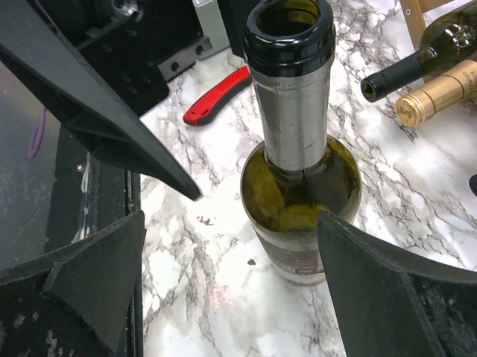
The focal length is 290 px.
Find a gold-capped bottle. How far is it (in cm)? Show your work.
Location: (456, 85)
Opposite edges: (434, 80), (448, 107)
Size in pixels = √((448 − 434)² + (107 − 80)²) = 30 px
Real size ≈ 2.6 cm
Distance from the camera = focal length × real size / size in pixels = 290 × 2.6 / 30 = 25.1 cm
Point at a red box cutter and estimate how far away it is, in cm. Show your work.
Location: (204, 111)
Opposite edges: (211, 90), (225, 104)
Size in pixels = √((225 − 211)² + (104 − 90)²) = 20 px
Real size ≈ 3.1 cm
Distance from the camera = focal length × real size / size in pixels = 290 × 3.1 / 20 = 45.0 cm
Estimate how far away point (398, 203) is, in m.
0.341
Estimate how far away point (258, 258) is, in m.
0.345
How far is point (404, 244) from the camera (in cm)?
31.9
